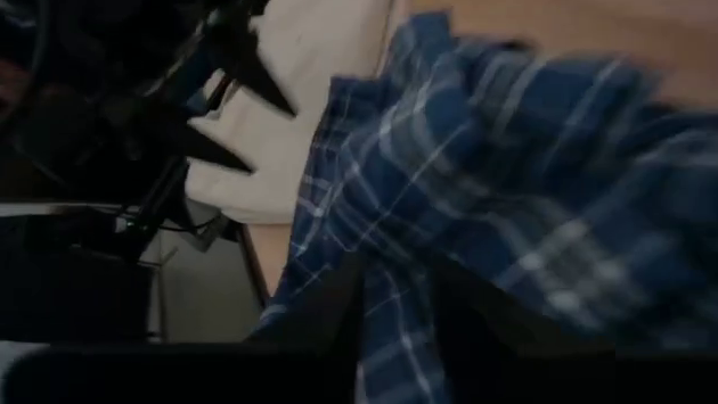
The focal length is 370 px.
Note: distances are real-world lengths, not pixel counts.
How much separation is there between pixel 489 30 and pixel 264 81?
169 millimetres

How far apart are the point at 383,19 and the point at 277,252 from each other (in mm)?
241

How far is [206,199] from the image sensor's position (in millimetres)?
388

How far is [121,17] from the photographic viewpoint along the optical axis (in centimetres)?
20.8

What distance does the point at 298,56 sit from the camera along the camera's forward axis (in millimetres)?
376

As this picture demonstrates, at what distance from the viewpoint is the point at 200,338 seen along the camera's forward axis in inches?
78.09

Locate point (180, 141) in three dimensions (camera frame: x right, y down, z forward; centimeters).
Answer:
(-10.7, -3.6, 22.1)

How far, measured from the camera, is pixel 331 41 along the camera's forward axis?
345 millimetres

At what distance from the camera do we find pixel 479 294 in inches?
3.00

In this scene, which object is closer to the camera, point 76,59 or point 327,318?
point 327,318

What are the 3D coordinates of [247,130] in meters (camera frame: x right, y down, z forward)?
(-0.116, -0.075, 0.387)

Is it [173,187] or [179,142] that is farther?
[173,187]

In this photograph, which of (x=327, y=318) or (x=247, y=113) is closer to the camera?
(x=327, y=318)

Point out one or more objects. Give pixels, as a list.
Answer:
- plaid shirt (397, 321)

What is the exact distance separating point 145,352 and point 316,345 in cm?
2.6

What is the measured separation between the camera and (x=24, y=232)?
0.541 metres

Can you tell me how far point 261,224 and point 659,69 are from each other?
0.350 m

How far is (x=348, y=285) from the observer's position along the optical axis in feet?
0.266
